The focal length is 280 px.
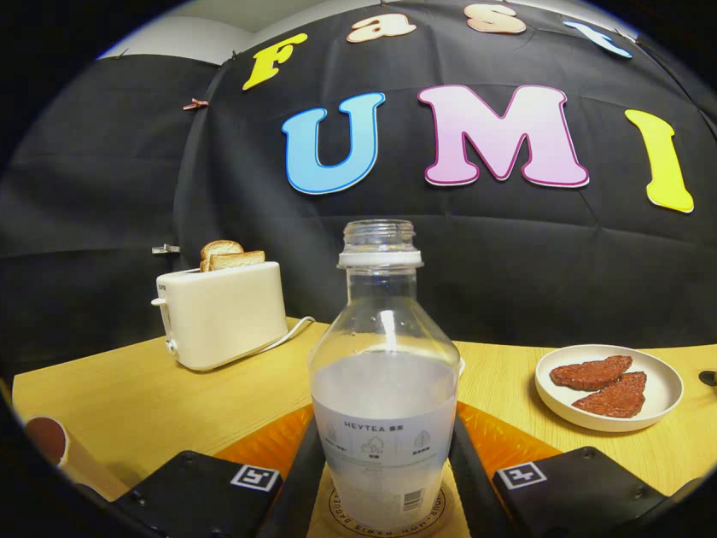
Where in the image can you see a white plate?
(660, 400)

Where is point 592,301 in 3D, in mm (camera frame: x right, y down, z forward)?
(438, 62, 389)

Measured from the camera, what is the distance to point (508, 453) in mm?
72

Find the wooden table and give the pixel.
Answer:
[160, 400]

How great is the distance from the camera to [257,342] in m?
0.459

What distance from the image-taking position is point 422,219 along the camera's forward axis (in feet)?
1.816

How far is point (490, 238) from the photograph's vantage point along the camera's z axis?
0.488 m

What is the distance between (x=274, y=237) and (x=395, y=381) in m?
0.749

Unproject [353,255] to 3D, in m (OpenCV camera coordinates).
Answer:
(-0.002, -0.005, 0.100)

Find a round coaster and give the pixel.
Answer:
(348,519)

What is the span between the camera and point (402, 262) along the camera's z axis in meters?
0.097

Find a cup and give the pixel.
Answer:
[51, 441]

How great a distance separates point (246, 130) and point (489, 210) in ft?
2.838

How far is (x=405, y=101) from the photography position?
0.539 m

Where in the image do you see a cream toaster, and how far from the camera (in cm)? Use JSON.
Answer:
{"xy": [220, 312], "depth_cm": 40.1}

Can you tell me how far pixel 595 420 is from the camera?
0.130 m

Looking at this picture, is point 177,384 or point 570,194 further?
point 570,194

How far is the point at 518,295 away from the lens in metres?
0.467

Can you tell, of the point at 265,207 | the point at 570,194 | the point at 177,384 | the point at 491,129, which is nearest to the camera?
the point at 177,384

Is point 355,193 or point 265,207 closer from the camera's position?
point 355,193

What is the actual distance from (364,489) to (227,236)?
0.970 m

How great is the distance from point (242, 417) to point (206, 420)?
0.046 m
